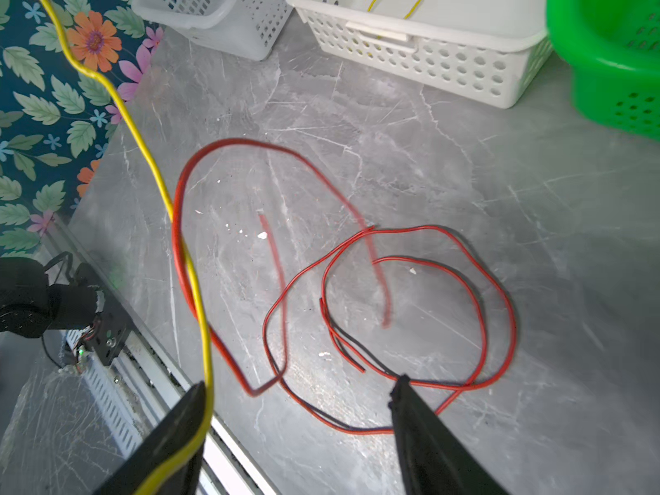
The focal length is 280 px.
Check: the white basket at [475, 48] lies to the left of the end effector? No.
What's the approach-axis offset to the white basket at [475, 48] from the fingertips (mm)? 183 millimeters.
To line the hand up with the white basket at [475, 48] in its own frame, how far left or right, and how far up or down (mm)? Right 135 millimeters, then up 115 millimeters.
